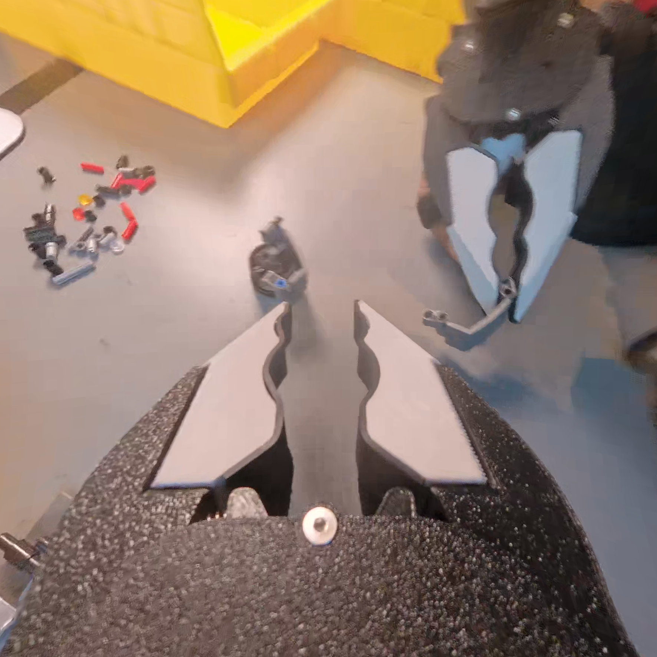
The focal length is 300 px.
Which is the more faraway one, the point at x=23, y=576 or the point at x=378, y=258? My answer is the point at x=378, y=258.
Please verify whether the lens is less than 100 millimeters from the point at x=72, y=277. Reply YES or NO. NO.
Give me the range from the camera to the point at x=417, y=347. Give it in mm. I'd say 103 millimeters.
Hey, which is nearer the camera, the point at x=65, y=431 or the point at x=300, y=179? Going with the point at x=65, y=431.
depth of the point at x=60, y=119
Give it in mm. Its depth is about 258 millimeters.
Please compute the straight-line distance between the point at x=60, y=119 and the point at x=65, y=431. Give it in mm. 268 millimeters or so.
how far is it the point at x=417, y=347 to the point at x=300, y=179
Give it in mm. Roughly 215 millimeters.
